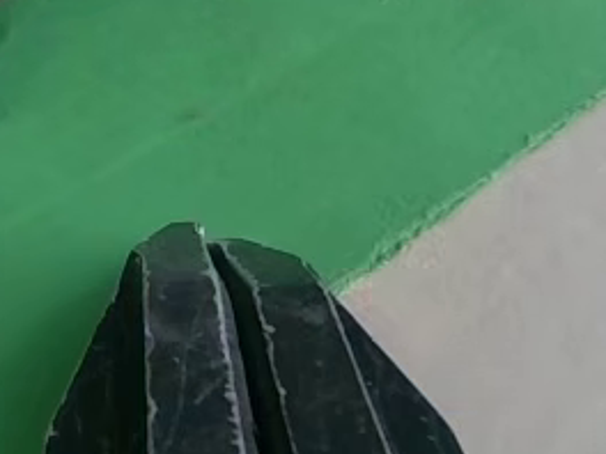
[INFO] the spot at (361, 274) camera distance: 109 mm
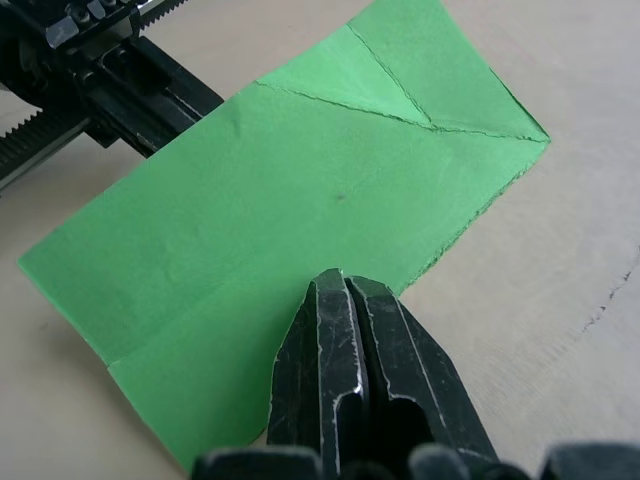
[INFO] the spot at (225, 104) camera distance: 118 mm
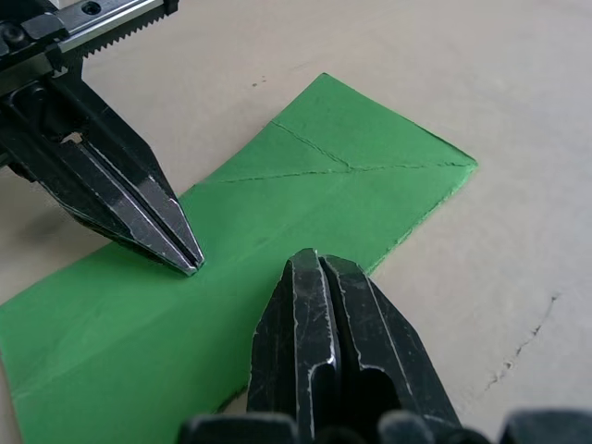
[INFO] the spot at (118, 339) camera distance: 104 mm
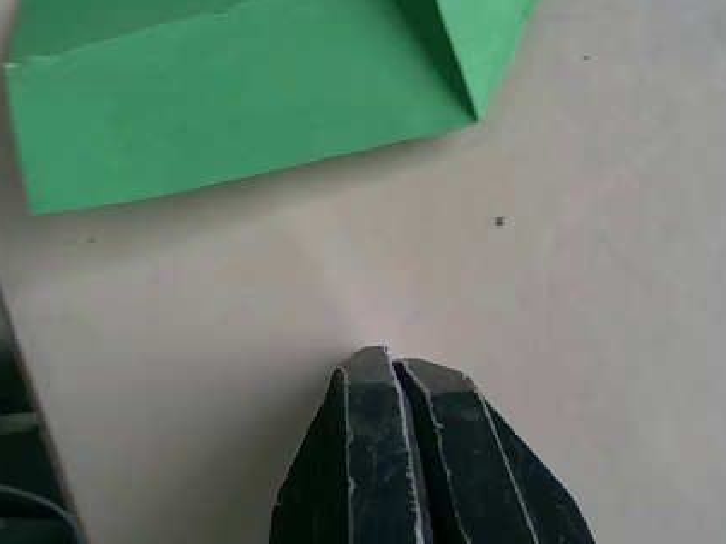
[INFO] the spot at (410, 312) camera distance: 107 mm
